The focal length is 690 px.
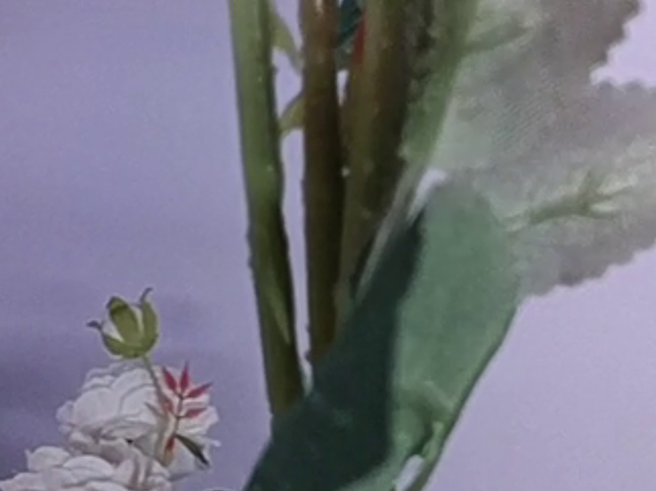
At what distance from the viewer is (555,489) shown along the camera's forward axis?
0.551 metres

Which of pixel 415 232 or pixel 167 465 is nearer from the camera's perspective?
pixel 415 232

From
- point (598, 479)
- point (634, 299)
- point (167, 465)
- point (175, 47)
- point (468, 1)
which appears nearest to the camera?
point (468, 1)

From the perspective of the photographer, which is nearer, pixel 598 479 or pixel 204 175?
pixel 204 175

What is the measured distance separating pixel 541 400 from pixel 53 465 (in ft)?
1.297

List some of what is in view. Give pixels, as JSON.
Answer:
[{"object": "leafy green flower stem", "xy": [250, 69]}]

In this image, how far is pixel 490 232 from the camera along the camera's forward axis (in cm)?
6.8

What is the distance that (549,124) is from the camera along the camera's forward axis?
0.067m

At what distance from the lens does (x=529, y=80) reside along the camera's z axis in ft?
0.213

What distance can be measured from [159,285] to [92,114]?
129 millimetres

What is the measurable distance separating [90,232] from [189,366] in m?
0.122

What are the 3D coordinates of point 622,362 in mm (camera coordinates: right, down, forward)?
(239, 95, 522)

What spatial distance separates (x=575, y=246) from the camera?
0.072 meters

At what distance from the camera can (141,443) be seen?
0.923 feet

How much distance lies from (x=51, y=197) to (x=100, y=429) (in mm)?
232

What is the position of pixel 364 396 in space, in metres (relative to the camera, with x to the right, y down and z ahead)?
(0.004, 0.015, 0.066)

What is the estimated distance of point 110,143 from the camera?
1.489 ft

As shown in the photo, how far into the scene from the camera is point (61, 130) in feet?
1.473
